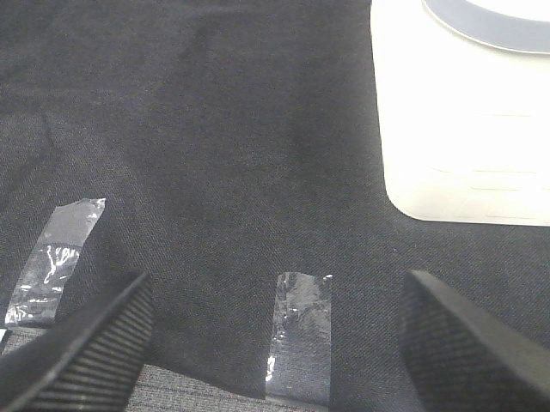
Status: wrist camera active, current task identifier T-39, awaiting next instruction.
Give the depth of point column 547, row 194 relative to the camera.

33.0 cm

Which is nearer to the camera, would you say: point column 18, row 340 or point column 51, row 138?

Point column 18, row 340

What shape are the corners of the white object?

The corners of the white object are rounded.

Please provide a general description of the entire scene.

The photo shows a dark cloth spread over a surface, with strips of clear, shiny tape along its near edge. A white object with rounded corners and a grey curved part on top is partly visible at the upper right. Two dark, blurry gripper fingers extend into view from the bottom.

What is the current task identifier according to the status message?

The identifier is T-39.

Depth estimate for the white box at pixel column 464, row 129, please.

27.7 cm

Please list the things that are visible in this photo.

A dark cloth, strips of clear tape, a white object with a grey curved part, and two dark gripper fingers are visible.

